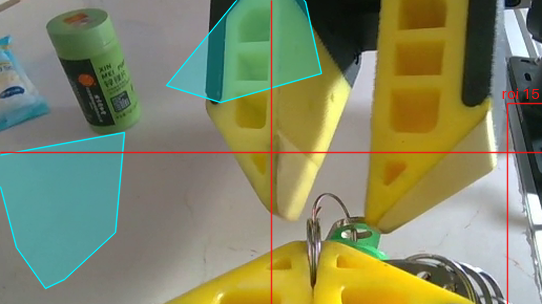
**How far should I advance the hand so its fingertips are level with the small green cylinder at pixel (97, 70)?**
10.2 inches

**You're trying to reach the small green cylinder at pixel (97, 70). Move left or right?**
Left

